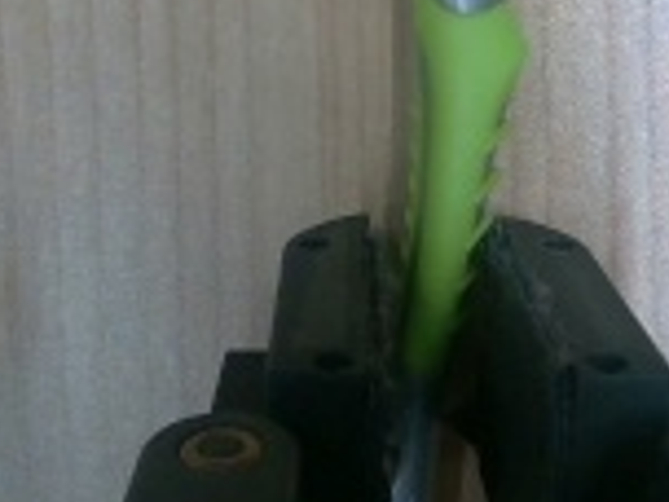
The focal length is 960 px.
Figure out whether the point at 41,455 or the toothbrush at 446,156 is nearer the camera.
the toothbrush at 446,156

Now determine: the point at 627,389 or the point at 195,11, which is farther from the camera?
the point at 195,11

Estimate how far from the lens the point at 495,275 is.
8.4 cm

